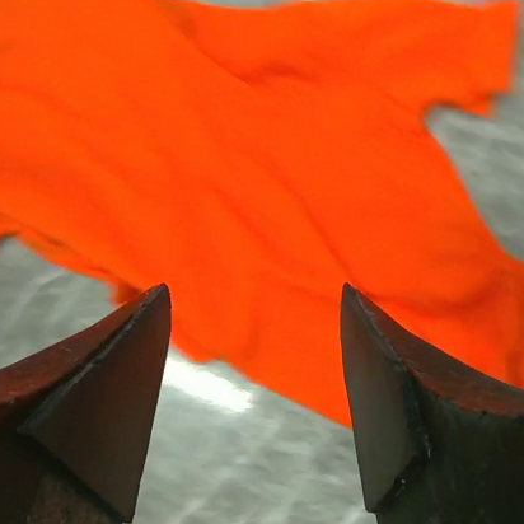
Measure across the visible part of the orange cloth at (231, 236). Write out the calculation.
Real span ≈ 25.6 cm
Edge pixels: (222, 359), (250, 10)
Span in the image = √((250 - 222)² + (359 - 10)²) = 350 px
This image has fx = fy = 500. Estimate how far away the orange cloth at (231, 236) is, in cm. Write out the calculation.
Distance = focal length × real span / span in the image = 500 × 25.6 / 350 = 36.6 cm
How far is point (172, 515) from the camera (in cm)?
35.8
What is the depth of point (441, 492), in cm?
6.0
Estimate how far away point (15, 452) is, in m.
0.062
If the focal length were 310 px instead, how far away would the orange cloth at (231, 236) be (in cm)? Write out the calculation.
Distance = focal length × real span / span in the image = 310 × 25.6 / 350 = 22.7 cm
